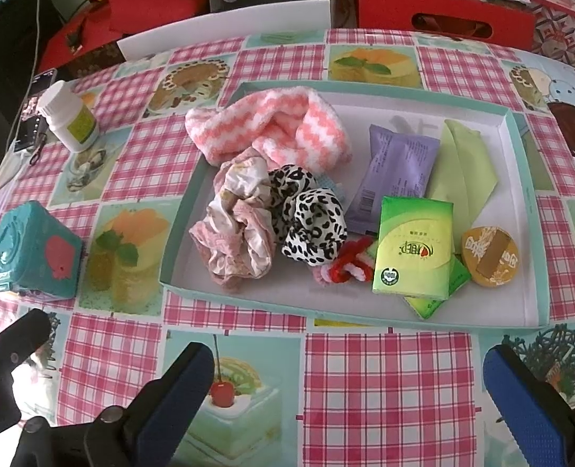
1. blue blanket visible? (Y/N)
N
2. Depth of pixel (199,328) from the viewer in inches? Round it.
10 inches
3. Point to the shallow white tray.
(446,317)
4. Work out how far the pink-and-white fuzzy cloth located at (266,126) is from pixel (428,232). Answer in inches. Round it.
7 inches
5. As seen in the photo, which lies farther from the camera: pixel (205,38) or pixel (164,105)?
Pixel (205,38)
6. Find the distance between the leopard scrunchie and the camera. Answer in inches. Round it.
8 inches
